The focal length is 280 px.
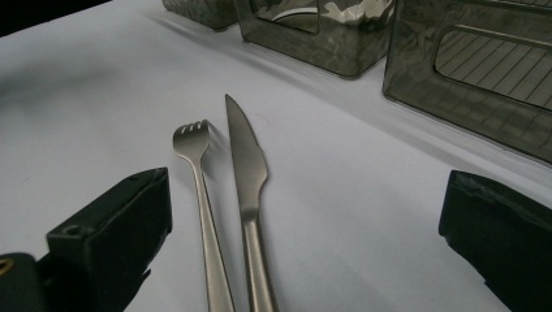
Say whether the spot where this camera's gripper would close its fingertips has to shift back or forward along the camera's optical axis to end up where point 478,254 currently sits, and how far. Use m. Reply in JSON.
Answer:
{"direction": "back", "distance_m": 0.038}

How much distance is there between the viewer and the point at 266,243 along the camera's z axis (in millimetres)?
147

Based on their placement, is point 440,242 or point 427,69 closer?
point 440,242

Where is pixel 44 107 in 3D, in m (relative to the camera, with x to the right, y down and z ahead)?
(-0.225, -0.049, 0.274)

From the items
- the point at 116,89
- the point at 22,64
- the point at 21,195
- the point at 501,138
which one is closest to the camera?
the point at 501,138

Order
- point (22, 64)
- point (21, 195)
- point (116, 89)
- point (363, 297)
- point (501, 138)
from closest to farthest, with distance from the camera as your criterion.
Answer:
point (363, 297) → point (501, 138) → point (21, 195) → point (116, 89) → point (22, 64)

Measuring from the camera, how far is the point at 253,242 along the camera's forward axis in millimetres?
146

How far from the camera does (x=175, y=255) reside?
0.150 metres

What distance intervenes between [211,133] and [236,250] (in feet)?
0.319

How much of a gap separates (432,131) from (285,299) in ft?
0.452

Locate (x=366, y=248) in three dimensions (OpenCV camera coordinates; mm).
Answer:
(45, 45, 138)

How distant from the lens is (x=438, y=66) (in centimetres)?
22.6

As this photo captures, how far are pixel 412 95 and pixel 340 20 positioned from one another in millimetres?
76

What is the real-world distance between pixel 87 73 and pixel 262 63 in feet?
0.654

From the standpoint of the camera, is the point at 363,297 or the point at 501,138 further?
the point at 501,138

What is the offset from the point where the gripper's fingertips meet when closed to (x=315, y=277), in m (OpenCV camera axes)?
(0.010, 0.049, 0.020)

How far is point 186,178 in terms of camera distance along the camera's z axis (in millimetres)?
185

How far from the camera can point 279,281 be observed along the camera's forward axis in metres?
0.134

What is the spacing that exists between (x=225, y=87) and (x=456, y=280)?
211mm

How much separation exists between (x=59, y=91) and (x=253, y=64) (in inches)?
8.08

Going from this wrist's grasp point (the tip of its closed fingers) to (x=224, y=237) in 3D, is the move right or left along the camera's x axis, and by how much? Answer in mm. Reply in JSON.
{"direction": "left", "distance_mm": 36}

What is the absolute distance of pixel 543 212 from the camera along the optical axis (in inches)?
2.42

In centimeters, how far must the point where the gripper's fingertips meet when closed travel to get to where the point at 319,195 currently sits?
5.5

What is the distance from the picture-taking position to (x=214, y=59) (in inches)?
11.36

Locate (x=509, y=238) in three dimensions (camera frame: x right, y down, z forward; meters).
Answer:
(0.055, 0.019, 0.065)

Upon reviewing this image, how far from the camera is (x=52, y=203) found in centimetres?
18.8
